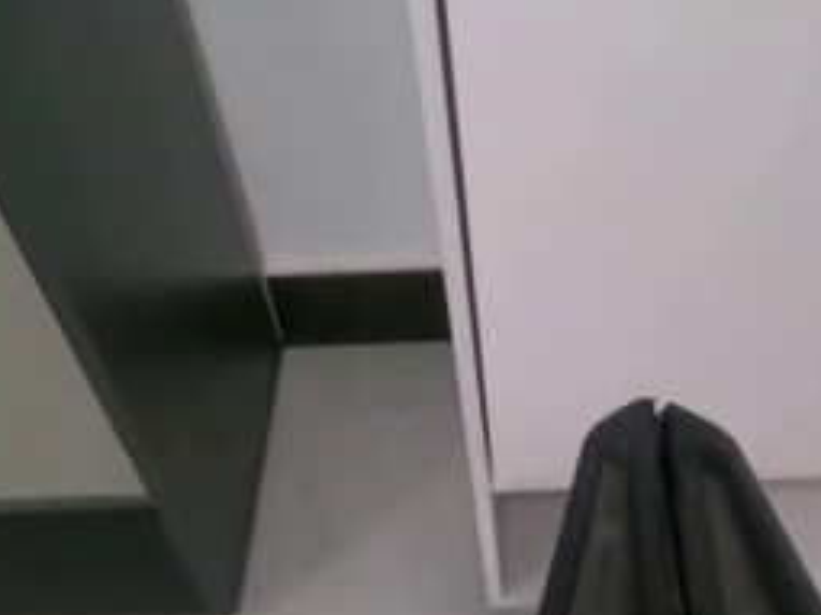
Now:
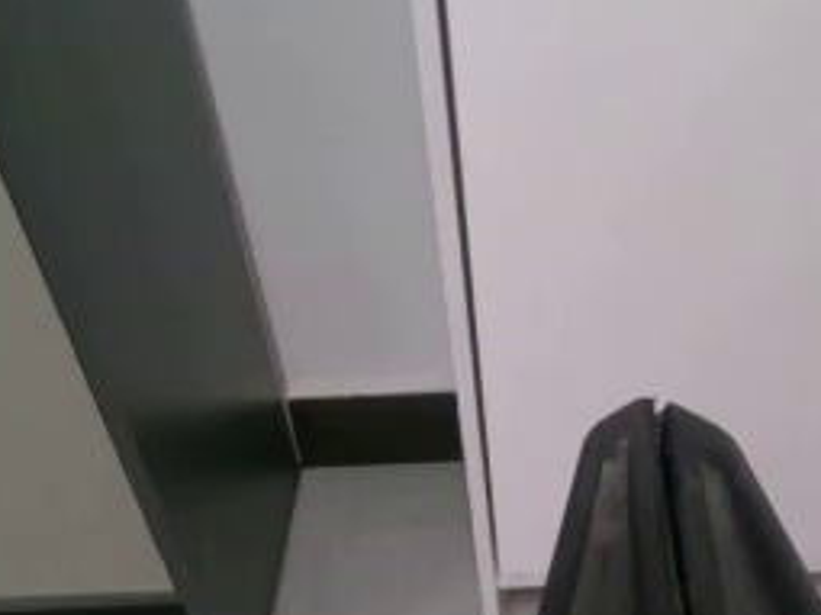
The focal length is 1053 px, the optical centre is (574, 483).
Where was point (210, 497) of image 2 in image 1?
[183, 391]
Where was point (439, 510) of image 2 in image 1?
[429, 395]
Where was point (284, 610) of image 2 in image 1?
[269, 501]
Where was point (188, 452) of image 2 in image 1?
[157, 340]
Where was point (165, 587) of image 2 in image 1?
[137, 490]
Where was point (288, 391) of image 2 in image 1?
[265, 267]
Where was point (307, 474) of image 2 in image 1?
[289, 355]
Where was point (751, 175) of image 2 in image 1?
[783, 48]
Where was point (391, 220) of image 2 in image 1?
[372, 79]
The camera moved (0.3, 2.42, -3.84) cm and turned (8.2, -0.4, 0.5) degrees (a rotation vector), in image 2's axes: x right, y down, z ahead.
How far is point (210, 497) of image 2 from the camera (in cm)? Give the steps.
Same point in image 1: (183, 391)
Lens distortion: small
Corrected for the turn = (183, 391) rotated by (-8.2, 0.4, -0.5) degrees = (192, 545)
Shift in y = 545 - 497 = 48 px
Pixels from centre = 545 - 483 = 62 px
Depth = (focal length * move down - pixels from centre * move ahead) / shift = (1053 * 2.42 - 62 * (-3.84)) / 48 = (2548.26 - (-238.08)) / 48 = 2786.34 / 48 = 58.0 cm
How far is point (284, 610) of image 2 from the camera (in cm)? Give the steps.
Same point in image 1: (269, 501)
Lens distortion: small
Corrected for the turn = (269, 501) rotated by (-8.2, 0.4, -0.5) degrees = (274, 656)
Shift in y = 656 - 610 = 46 px
Pixels from centre = 656 - 483 = 173 px
Depth = (focal length * move down - pixels from centre * move ahead) / shift = (1053 * 2.42 - 173 * (-3.84)) / 46 = (2548.26 - (-664.32)) / 46 = 3212.58 / 46 = 69.8 cm
